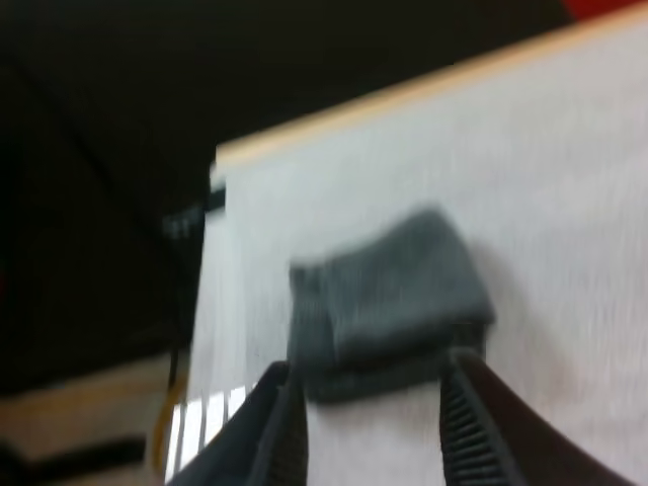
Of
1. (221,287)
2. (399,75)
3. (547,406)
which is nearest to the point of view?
(547,406)

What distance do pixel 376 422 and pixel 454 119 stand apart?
1.359 feet

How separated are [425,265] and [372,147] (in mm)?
313

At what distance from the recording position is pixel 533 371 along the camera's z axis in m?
0.44

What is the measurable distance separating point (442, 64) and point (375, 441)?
2.392 feet

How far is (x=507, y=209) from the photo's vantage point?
585 millimetres

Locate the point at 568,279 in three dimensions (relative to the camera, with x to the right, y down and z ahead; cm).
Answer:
(18.4, 2.1, 49.3)

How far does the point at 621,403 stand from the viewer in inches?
15.74

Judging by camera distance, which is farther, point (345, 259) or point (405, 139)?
point (405, 139)

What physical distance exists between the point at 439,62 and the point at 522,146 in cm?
40.7

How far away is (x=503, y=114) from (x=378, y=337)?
373mm

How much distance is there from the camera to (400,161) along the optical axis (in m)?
0.71

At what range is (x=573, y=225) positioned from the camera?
537 millimetres

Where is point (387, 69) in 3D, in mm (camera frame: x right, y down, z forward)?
(82, -302, 1012)

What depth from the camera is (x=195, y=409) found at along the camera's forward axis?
0.53m

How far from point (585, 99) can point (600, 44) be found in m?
0.12

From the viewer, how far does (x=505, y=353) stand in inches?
18.17

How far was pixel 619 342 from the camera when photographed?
434 millimetres

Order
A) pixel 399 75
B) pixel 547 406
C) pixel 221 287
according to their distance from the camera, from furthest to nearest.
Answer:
pixel 399 75 → pixel 221 287 → pixel 547 406

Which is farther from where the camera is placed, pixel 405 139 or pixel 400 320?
pixel 405 139

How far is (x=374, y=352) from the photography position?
44.1 centimetres

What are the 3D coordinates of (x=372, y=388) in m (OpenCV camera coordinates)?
(0.024, 0.093, 0.429)

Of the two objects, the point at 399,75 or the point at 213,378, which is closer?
the point at 213,378
